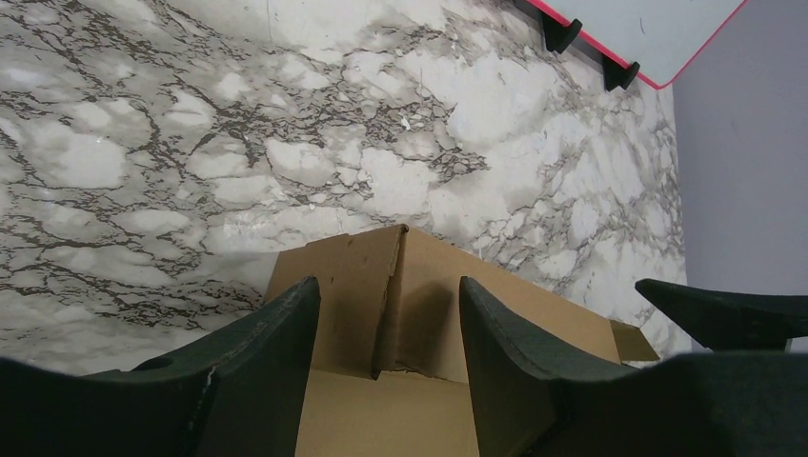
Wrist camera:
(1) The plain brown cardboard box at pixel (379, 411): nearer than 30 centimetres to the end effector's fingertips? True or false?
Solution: True
